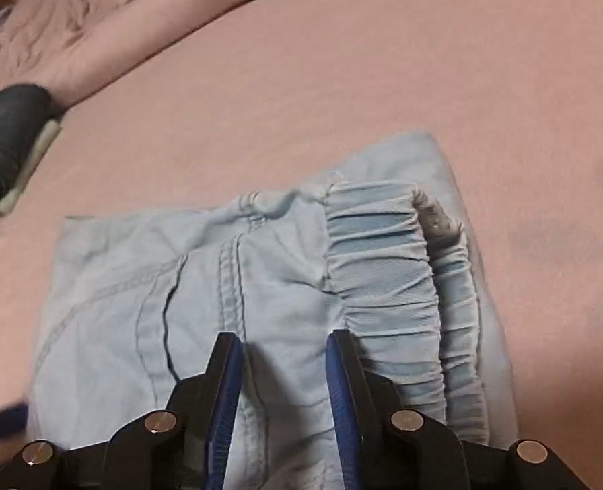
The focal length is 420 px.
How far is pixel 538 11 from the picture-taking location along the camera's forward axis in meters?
0.201

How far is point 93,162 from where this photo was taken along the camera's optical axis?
1.263 feet

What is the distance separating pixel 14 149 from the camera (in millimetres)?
467

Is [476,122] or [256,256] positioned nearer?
[256,256]

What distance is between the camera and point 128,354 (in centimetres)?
15.4

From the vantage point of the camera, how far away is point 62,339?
183 mm

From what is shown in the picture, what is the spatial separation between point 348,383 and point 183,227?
0.375ft

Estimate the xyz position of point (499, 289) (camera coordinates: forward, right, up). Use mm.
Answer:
(126, 65, -15)

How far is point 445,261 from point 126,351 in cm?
12.7

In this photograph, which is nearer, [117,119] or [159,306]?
[159,306]

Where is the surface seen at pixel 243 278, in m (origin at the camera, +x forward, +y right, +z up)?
(0.142, -0.020, -0.012)

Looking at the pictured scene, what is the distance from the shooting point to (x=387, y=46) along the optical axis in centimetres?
24.8

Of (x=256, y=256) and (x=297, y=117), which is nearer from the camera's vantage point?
(x=256, y=256)

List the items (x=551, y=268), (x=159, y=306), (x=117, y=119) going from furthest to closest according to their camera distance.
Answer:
(x=117, y=119) > (x=159, y=306) > (x=551, y=268)

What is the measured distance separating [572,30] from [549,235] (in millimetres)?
148

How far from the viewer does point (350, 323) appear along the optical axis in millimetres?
112

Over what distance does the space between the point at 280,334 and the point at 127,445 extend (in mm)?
67

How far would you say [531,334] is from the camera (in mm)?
113

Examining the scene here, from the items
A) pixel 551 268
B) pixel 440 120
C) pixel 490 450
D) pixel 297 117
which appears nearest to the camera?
pixel 490 450

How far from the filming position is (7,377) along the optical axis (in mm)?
245

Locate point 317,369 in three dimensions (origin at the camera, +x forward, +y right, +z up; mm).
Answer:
(122, 5, -38)

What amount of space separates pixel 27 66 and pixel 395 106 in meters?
0.983

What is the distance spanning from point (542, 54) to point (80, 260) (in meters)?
0.278
